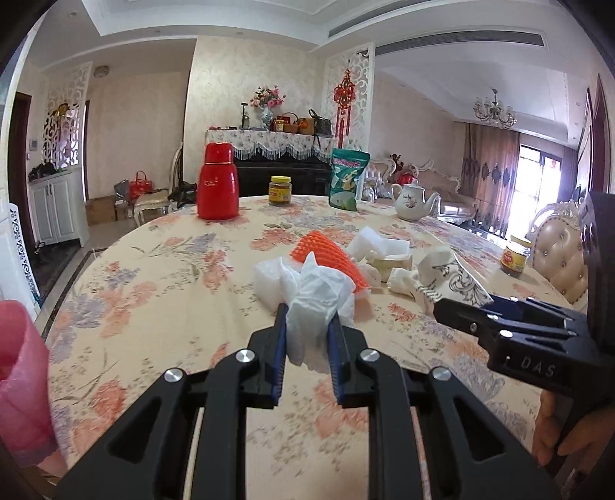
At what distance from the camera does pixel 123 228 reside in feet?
8.56

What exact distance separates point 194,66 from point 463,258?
3.03 meters

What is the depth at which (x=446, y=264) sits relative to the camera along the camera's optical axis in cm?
15.9

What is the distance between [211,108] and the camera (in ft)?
7.15

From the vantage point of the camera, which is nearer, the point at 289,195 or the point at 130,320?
the point at 130,320

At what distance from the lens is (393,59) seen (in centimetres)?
216.6

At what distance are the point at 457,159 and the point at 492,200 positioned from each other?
4.407 feet

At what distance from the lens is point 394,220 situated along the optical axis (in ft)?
2.79

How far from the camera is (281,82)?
241.8 cm

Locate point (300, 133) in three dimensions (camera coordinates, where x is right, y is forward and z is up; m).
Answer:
(-0.078, 2.562, 1.419)

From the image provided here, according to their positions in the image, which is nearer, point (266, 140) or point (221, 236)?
point (221, 236)

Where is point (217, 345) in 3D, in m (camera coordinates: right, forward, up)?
(-0.102, 0.243, -0.105)

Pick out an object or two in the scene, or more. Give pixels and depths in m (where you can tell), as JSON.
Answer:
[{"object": "white teapot", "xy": [413, 202], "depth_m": 0.835}, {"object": "green snack bag", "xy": [348, 179], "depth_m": 0.880}, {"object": "crumpled white tissue", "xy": [317, 304], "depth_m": 0.109}, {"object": "padded chair", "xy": [561, 262]}, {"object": "red thermos", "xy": [217, 183], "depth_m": 0.634}, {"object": "pink bag", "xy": [21, 385]}]

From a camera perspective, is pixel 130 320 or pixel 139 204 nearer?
pixel 130 320

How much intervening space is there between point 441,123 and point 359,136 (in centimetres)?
340.6

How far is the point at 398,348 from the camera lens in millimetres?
261

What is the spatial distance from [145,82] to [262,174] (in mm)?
2872

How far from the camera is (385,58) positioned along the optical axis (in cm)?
219.0
